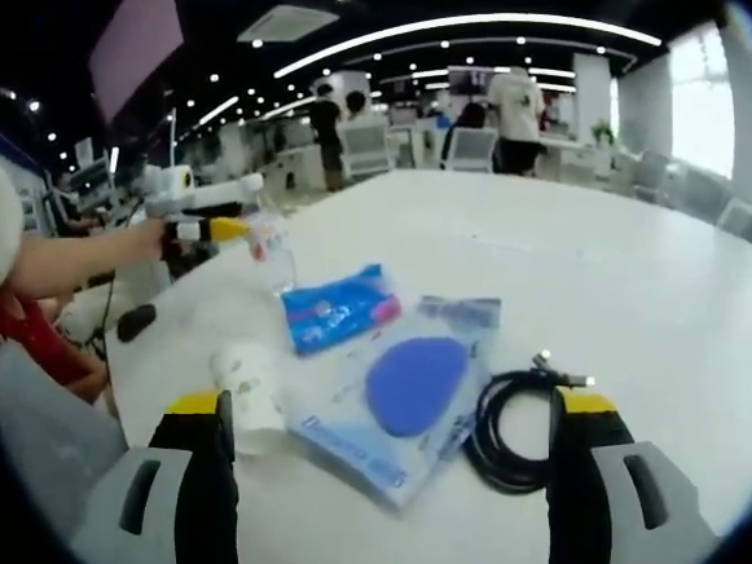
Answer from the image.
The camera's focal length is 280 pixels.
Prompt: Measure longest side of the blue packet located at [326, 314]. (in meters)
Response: 0.126

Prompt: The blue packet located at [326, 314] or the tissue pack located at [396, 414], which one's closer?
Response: tissue pack

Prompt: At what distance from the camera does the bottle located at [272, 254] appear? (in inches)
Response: 13.6

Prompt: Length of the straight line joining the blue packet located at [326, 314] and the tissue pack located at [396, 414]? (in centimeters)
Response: 14.8

